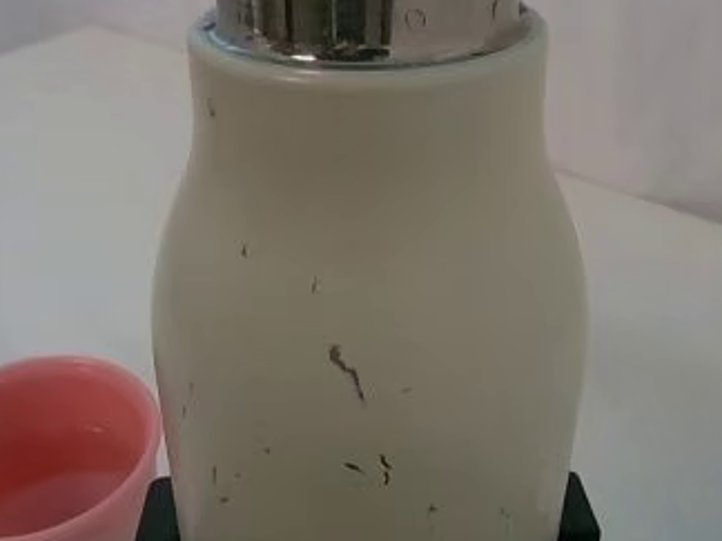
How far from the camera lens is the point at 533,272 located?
11.8cm

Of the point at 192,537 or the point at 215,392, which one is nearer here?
the point at 215,392

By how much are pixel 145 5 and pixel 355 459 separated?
2.046ft

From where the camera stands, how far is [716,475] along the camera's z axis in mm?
334

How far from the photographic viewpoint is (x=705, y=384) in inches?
14.80

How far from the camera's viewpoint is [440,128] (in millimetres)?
102

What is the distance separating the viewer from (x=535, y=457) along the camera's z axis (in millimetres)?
131

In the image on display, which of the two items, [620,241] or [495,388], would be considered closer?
[495,388]

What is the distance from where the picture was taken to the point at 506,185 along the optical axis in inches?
4.36

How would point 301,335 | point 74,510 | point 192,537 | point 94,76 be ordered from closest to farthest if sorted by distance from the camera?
point 301,335 < point 192,537 < point 74,510 < point 94,76

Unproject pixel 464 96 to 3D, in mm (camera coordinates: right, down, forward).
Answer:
(12, -20, 101)

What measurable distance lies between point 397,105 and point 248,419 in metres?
0.048

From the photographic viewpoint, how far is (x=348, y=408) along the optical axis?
0.115 metres

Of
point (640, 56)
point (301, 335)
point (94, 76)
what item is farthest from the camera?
point (94, 76)

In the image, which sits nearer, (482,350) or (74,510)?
(482,350)

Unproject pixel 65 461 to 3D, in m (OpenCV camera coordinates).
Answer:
(-0.091, 0.059, 0.271)

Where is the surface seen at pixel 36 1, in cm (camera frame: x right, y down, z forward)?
(-28.8, -23.9, 75.5)

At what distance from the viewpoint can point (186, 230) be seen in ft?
0.389

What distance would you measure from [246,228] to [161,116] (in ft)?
1.674

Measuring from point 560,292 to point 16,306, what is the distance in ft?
1.164

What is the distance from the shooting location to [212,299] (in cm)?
11.6

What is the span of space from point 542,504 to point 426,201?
0.194 ft

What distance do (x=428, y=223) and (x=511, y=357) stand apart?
24 millimetres
